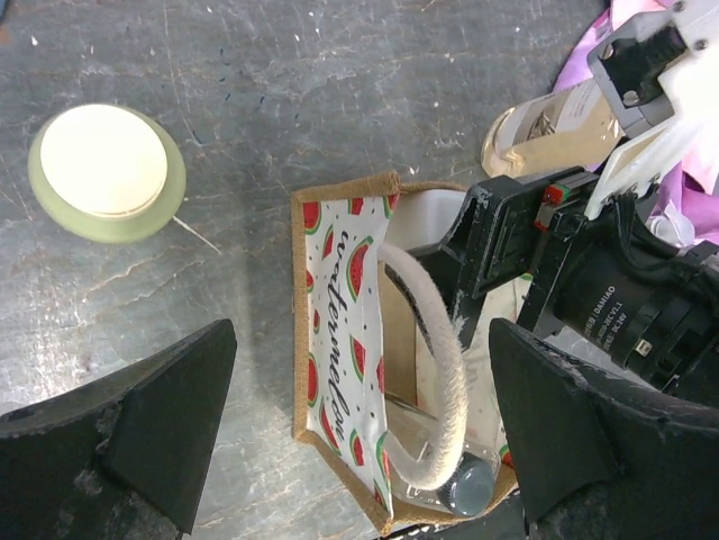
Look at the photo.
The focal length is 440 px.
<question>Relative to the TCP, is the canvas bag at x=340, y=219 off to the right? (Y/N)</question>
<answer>N</answer>
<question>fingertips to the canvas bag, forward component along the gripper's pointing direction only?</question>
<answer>148 mm more.</answer>
